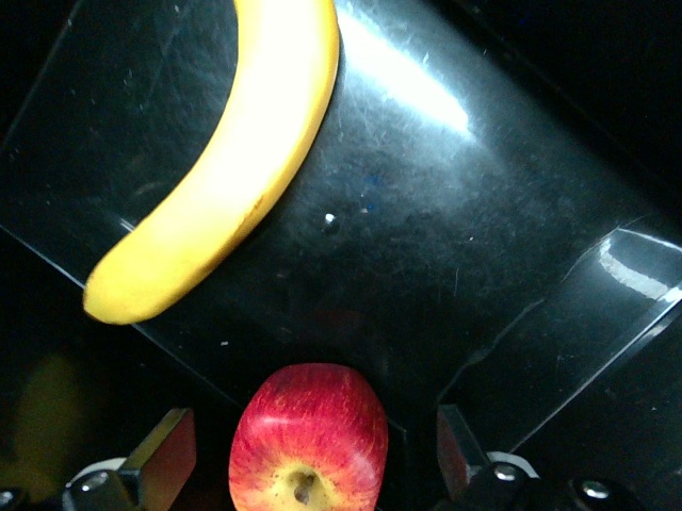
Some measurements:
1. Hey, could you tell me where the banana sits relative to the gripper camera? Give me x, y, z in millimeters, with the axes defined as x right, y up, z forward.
-34, 40, 154
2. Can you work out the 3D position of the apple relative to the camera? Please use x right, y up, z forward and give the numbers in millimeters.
-12, -66, 155
